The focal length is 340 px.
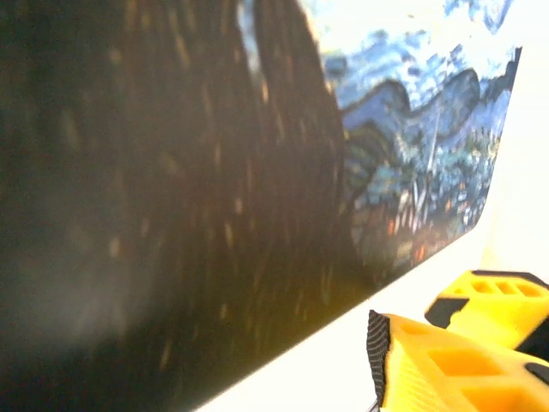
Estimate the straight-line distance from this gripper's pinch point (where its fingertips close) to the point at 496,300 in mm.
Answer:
130

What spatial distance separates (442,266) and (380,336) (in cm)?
37.7

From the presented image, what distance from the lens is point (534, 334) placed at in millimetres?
171

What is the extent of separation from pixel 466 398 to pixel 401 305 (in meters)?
0.279

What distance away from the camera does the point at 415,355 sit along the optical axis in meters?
0.067

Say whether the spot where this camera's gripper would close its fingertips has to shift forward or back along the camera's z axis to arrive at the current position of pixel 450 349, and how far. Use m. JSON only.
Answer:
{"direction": "back", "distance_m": 0.023}

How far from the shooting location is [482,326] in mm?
171

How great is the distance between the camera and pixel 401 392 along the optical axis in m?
0.068

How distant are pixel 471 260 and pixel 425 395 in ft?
1.866

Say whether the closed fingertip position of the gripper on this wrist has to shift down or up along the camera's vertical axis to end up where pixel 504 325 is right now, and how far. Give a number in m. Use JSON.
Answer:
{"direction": "down", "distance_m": 0.026}

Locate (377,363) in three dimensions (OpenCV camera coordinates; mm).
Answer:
(25, 39, 83)

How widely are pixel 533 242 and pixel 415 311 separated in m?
0.364

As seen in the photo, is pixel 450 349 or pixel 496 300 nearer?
pixel 450 349

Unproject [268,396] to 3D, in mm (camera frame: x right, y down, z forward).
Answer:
(-4, 106, 187)

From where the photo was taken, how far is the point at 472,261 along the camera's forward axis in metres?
0.550

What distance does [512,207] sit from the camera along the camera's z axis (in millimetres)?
579

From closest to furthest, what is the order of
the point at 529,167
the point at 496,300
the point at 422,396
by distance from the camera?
the point at 422,396
the point at 496,300
the point at 529,167

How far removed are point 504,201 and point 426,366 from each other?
0.642 meters

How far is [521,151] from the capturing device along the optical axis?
1.829 feet

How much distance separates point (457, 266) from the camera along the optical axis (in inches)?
18.68

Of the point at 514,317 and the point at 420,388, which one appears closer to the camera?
the point at 420,388

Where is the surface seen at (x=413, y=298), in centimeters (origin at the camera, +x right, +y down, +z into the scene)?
(14.2, 9.5, 34.4)

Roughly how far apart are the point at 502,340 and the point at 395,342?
143mm

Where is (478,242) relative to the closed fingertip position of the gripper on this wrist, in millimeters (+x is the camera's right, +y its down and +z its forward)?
(337, 27, 463)

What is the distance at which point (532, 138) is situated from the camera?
54.5cm

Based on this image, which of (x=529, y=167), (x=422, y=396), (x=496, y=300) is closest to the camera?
(x=422, y=396)
